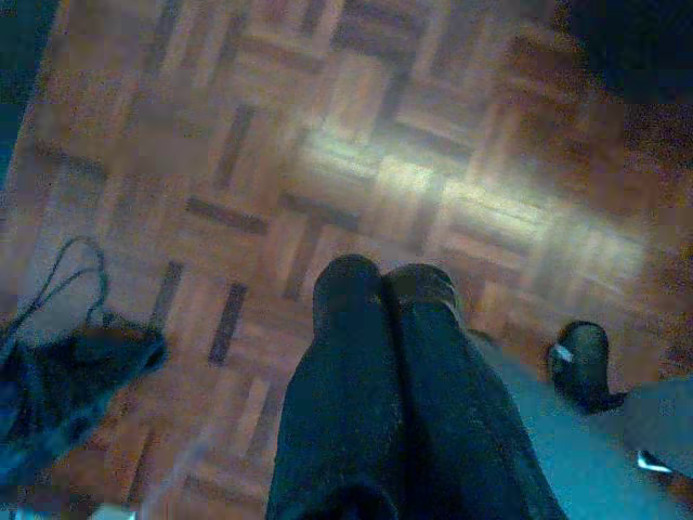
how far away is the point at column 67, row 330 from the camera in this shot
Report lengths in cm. roughly 68.4 cm
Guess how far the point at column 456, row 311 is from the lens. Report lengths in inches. roughly 2.8 in
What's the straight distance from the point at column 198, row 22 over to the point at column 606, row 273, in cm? roughly 71.2 cm
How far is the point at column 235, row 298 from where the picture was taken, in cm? roughly 66.5 cm
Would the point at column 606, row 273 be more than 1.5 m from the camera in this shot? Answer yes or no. no
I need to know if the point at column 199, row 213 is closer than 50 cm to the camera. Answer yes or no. no
